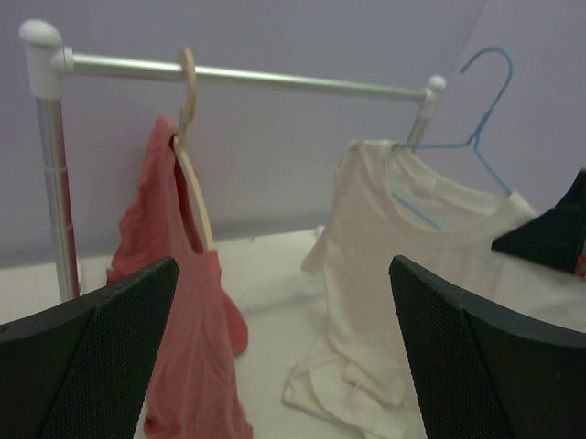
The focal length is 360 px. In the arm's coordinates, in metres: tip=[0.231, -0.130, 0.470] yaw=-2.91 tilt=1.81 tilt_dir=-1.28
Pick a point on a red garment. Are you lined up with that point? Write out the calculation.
Red garment: pixel (192, 398)
Where the gripper would land if lowered straight down: below the image
Error right in the image ~ -0.039 m
Error up in the image ~ 0.093 m
Image right, in the arm's axes = (cos(yaw), sin(yaw)) = (cos(-2.91), sin(-2.91)) = (-0.973, -0.230)
Image up, in the arm's axes = (-sin(yaw), cos(yaw)) = (0.230, -0.973)
Move = error right * image right + error up * image up = -0.039 * (-0.973, -0.230) + 0.093 * (0.230, -0.973) = (0.059, -0.082) m
Target = tip + move = (0.231, -0.130) + (0.059, -0.082) = (0.290, -0.212) m
Length of the move = sqrt(0.059**2 + (-0.082)**2) = 0.101 m
Lined up (within 0.02 m)? 0.101 >= 0.02, so no
